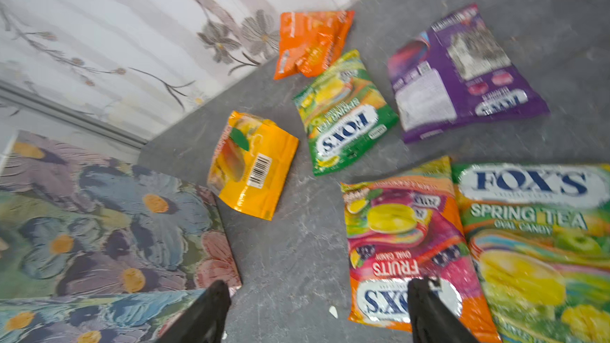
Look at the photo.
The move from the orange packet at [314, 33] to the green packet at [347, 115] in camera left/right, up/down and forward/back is 0.045 m right, 0.151 m down and 0.087 m back.
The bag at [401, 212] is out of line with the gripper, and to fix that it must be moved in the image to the left.
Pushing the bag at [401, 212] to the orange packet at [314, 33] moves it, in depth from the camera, farther
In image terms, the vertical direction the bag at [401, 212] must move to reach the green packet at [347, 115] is up.
